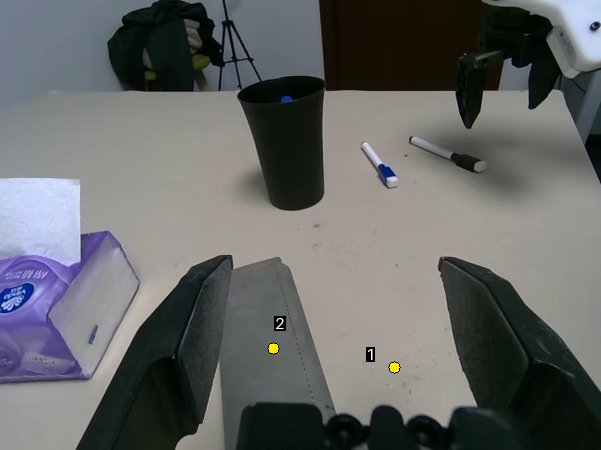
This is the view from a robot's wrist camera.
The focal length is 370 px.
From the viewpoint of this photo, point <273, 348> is 21 cm away.
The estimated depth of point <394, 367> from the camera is 22 cm.
